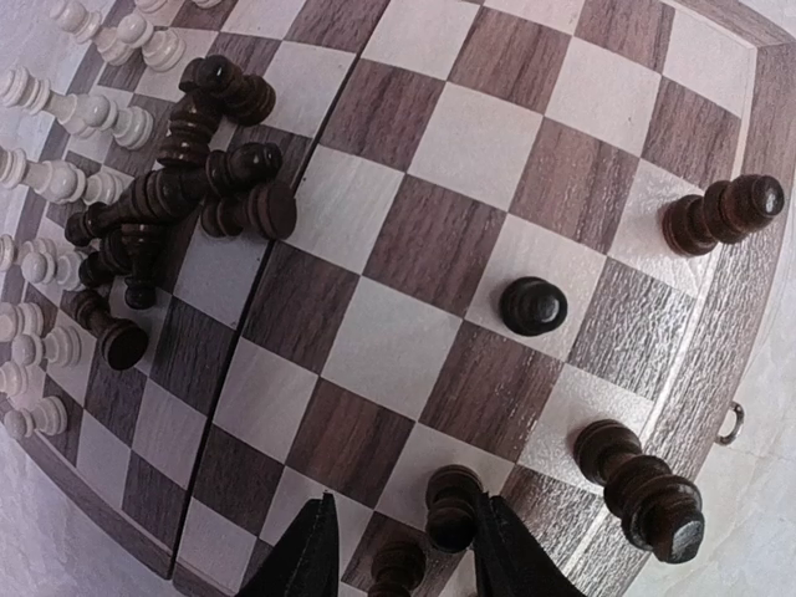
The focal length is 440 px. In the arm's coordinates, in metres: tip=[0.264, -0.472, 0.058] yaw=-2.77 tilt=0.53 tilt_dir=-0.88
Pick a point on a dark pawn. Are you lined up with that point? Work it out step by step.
Dark pawn: pixel (531, 304)
Where the gripper would land: (419, 483)
Offset right in the image ≈ 0.031 m
Offset up in the image ≈ 0.048 m
Image right, in the arm's axes = (cos(yaw), sin(yaw)) = (cos(-2.77), sin(-2.77)) = (-0.932, -0.363)
Image up, in the arm's axes = (-sin(yaw), cos(yaw)) = (0.363, -0.932)
Move = offset right × image right + offset up × image up = 0.031 × (-0.932, -0.363) + 0.048 × (0.363, -0.932) = (-0.011, -0.056) m
Target = tip + move = (0.264, -0.472) + (-0.011, -0.056) = (0.253, -0.528) m
Distance to move = √((-0.011)² + (-0.056)²) = 0.057 m
Lined up (within 0.02 m)? 0.057 ≥ 0.02, so no
